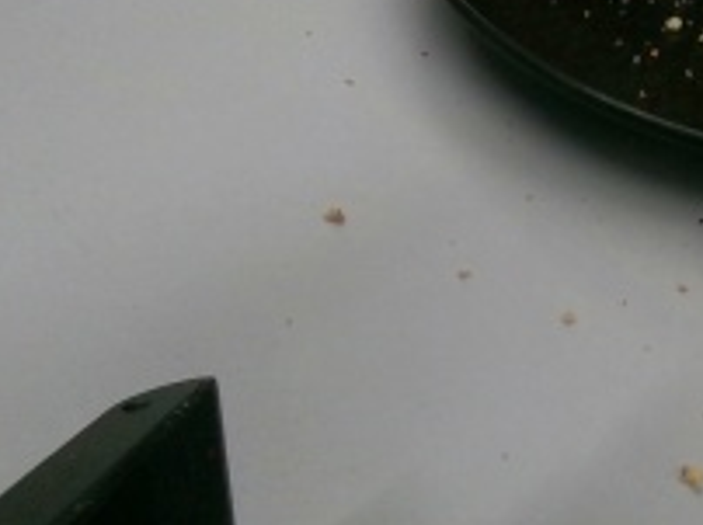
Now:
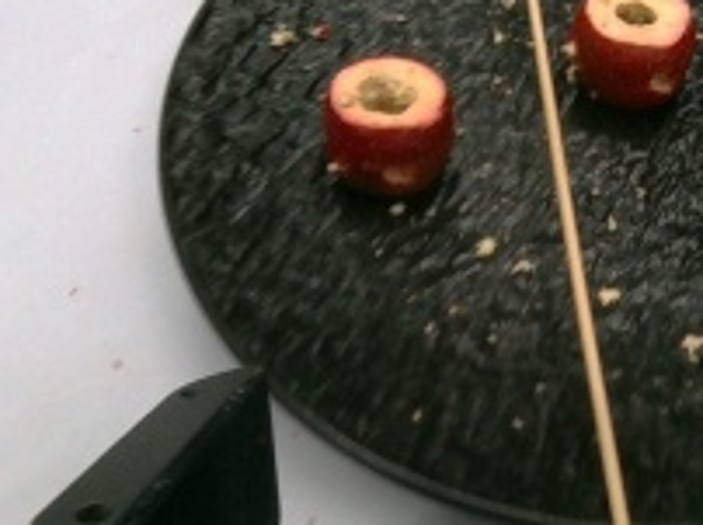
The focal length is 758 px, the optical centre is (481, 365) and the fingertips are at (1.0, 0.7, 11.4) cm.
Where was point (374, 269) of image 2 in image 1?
[584, 22]
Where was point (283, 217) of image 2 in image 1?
out of view
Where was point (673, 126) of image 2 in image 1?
out of view
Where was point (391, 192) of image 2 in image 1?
out of view
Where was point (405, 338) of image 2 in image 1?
[618, 61]
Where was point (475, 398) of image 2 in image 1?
[682, 98]
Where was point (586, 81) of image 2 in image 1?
out of view
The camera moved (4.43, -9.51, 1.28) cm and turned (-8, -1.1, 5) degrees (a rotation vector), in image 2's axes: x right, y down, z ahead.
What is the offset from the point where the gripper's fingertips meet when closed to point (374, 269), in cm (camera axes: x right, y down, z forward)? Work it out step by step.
Match in image 1: (584, 22)
Lens distortion: small
Corrected for the turn = (584, 22) rotated by (8, 1.1, -5) degrees = (570, -125)
Shift in y = -125 - 269 = -394 px
Pixels from centre = -125 - 365 = -490 px
Depth = (focal length * move down - pixels from centre * move ahead) / shift = (758 * (-9.51) - (-490) * 1.28) / (-394) = (-7208.58 - (-627.2)) / (-394) = -6581.38 / (-394) = 16.7 cm
Right of the camera = (x - centre x) * depth / focal length = (374 - 481) * 16.7 / 758 = -2.4 cm
Down from the camera = (y - centre y) * depth / focal length = (269 - 365) * 16.7 / 758 = -2.1 cm
From the fingertips = (right, down, depth) - fingertips = (-2.4, -2.1, 16.7) - (1.0, 0.7, 11.4) = (-3.4, -2.8, 5.3) cm
Would the fingertips close on that exact spot? no
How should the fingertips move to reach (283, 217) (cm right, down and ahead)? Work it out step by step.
Match in image 1: out of view, so can't triangulate
Depth by eye ≈ 16.8 cm
Right of the camera = (x - centre x) * depth / focal length = (283 - 481) * 16.8 / 758 = -4.4 cm
Down from the camera = (y - centre y) * depth / focal length = (217 - 365) * 16.8 / 758 = -3.3 cm
From the fingertips = (right, down, depth) - fingertips = (-4.4, -3.3, 16.8) - (1.0, 0.7, 11.4) = (-5.4, -4.0, 5.4) cm
Would the fingertips close on that exact spot? no
